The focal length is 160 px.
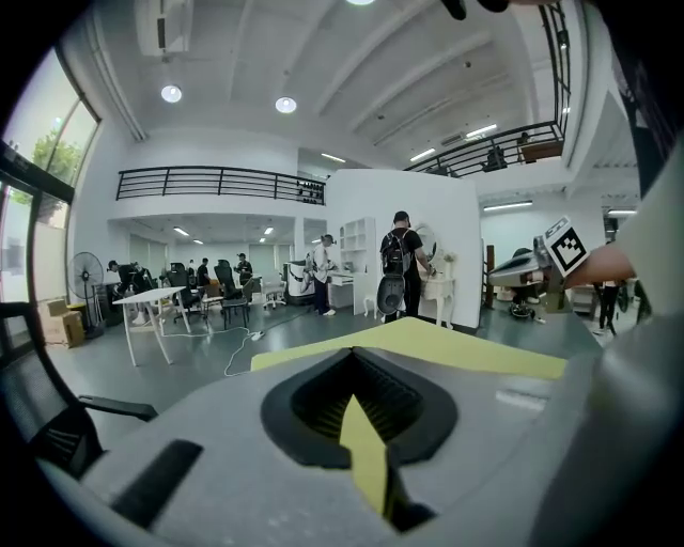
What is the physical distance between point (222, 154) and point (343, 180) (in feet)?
10.988

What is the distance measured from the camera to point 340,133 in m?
4.837

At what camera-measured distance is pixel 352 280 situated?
2.922m

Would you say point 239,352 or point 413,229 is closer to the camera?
point 239,352

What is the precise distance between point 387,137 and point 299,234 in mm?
5192

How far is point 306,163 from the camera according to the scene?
558.7 cm

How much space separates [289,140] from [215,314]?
16.973 ft

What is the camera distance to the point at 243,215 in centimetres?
345.8

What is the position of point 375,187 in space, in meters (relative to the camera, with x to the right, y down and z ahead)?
(0.578, -1.691, 3.057)

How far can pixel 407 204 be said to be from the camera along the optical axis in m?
2.519

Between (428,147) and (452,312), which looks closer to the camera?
(452,312)

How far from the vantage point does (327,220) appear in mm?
4661

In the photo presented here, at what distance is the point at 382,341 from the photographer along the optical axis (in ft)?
1.809

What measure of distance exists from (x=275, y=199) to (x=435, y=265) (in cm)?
398.0

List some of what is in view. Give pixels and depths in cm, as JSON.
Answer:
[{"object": "tablecloth", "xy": [450, 347], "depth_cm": 45.1}]

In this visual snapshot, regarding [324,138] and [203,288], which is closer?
[203,288]

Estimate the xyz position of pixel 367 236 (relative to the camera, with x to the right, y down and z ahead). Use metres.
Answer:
(0.383, -0.652, 3.060)

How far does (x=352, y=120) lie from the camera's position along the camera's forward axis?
4.564 metres
